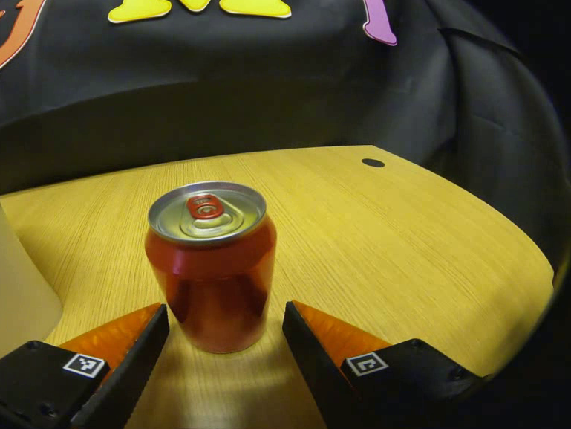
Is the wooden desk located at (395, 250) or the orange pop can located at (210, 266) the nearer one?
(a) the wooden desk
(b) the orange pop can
(b) the orange pop can
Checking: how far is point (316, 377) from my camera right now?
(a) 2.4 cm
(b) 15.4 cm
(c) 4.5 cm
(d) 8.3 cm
(d) 8.3 cm
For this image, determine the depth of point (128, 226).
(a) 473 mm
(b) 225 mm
(b) 225 mm
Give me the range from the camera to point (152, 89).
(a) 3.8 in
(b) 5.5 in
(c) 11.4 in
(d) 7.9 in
(c) 11.4 in
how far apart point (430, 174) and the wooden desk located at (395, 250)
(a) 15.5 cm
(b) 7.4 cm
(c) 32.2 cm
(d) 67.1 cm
(c) 32.2 cm
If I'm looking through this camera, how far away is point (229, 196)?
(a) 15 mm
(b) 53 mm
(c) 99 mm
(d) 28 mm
(c) 99 mm
